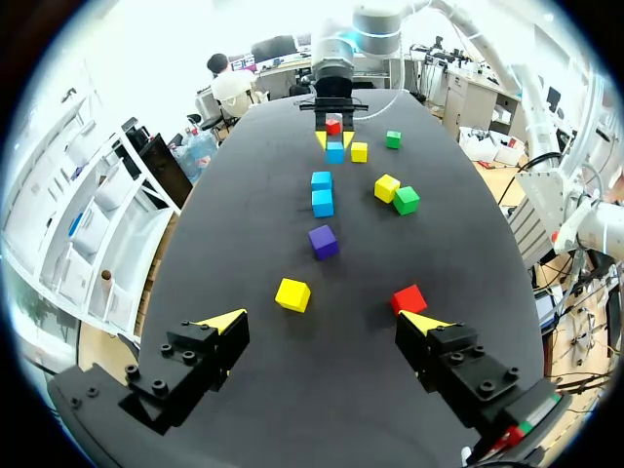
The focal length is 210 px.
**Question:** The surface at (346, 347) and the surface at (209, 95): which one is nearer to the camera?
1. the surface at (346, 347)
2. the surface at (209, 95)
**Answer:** 1

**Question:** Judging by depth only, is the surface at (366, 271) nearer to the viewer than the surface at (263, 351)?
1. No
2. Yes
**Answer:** 1

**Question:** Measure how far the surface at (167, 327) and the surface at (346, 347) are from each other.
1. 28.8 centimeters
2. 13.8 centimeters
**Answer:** 1

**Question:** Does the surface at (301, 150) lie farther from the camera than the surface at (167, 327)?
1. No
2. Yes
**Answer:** 2

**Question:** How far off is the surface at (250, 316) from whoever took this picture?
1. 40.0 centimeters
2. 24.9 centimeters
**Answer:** 2

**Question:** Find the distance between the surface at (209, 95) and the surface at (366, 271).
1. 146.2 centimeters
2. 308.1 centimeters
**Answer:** 2

